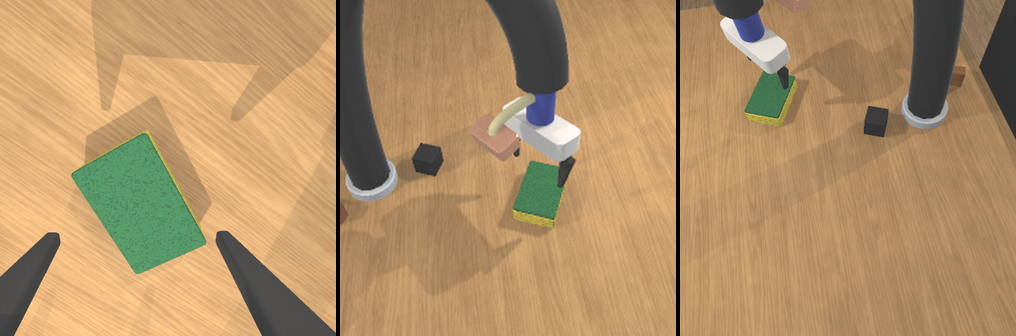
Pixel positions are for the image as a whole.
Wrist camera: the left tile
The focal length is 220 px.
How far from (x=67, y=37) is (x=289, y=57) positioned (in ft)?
0.60

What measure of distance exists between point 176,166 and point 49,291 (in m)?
0.20

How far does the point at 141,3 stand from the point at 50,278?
0.928ft

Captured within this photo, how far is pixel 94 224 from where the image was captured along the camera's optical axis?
214 mm

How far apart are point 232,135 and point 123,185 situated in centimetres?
10.6

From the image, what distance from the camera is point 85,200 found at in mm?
207

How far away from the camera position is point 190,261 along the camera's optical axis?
23.0 centimetres

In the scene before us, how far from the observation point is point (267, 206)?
0.713 feet

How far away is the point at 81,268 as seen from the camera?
22.7 cm

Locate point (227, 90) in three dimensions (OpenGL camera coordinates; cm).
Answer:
(5.0, 6.5, -18.8)

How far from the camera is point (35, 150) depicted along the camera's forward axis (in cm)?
19.2

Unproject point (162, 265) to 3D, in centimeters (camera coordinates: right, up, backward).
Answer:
(-0.6, -10.4, -23.0)

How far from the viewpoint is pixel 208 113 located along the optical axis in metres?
0.19

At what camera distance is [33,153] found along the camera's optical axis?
0.19 metres

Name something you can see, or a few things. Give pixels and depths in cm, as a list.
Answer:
- sponge (140, 203): 17.5 cm
